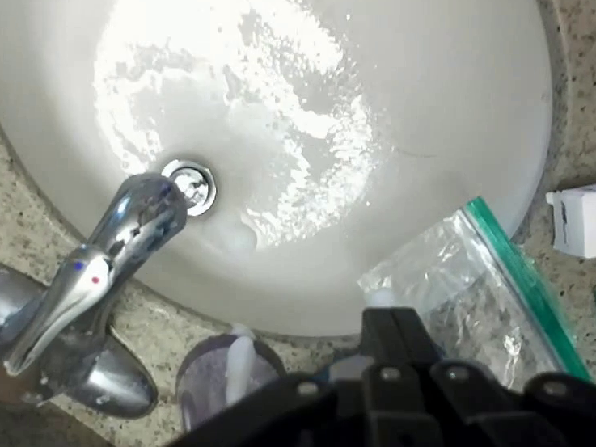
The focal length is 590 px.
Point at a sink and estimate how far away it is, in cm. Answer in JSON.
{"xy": [453, 152], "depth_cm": 40.7}
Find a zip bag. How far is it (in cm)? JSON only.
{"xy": [477, 297], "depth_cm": 42.5}
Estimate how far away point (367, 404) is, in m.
0.115
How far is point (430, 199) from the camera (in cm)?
41.3
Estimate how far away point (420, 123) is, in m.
0.403
